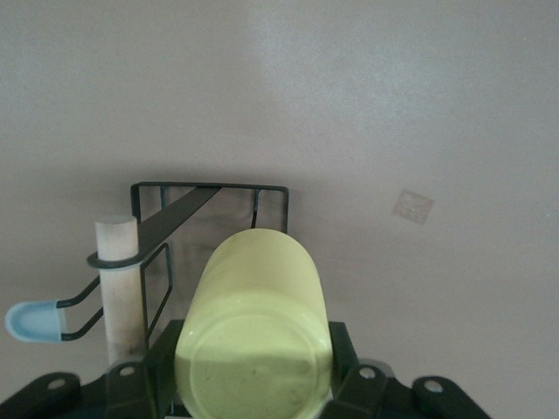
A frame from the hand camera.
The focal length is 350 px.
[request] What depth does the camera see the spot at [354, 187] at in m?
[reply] about 0.293 m
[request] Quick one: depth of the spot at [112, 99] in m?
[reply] about 0.282 m
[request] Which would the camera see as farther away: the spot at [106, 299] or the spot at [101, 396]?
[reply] the spot at [106, 299]
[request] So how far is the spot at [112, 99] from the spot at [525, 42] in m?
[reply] about 0.329 m
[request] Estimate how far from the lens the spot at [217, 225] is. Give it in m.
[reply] about 0.302 m
